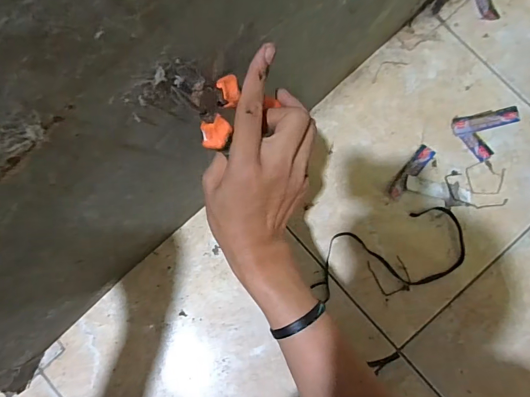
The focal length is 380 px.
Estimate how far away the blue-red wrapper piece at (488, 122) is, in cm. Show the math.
Opposite edges: (453, 132), (520, 119)
Real span: about 10.2 cm
Span in the image = sqrt((520 - 453)^2 + (132 - 119)^2) = 68 px
Distance from the camera = focal length * real span / span in the image = 380 * 10.2 / 68 = 57.0 cm
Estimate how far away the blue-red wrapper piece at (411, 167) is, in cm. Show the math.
Opposite edges: (430, 148), (389, 196)
Real span: about 9.2 cm
Span in the image = sqrt((430 - 389)^2 + (196 - 148)^2) = 63 px
Distance from the camera = focal length * real span / span in the image = 380 * 9.2 / 63 = 55.5 cm
